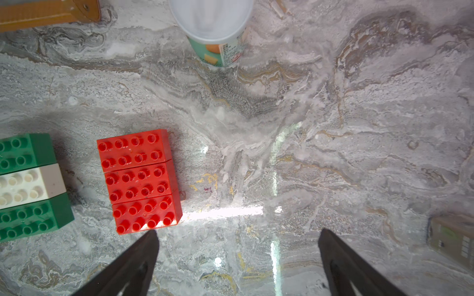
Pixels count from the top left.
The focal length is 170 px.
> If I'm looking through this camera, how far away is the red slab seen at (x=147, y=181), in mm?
I'd say 172 mm.
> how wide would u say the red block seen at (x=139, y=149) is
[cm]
Looks like 3 cm.
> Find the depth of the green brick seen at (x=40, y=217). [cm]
Roughly 17 cm from the viewpoint.
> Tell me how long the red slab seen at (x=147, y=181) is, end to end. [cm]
around 7 cm
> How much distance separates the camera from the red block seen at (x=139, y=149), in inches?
Somewhere near 7 in.
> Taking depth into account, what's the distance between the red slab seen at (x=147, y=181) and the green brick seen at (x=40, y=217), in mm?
117 mm
